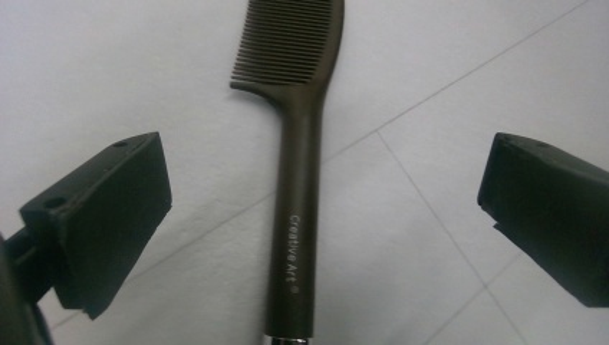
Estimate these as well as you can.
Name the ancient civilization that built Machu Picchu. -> The Inca
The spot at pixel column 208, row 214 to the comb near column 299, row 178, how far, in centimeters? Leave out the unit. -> 4.2
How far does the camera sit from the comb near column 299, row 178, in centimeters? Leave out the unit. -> 13.4
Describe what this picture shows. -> A dark comb with a long handle lies on a pale surface marked with thin lines, between two dark gripper fingers.
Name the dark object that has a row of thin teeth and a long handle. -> A comb
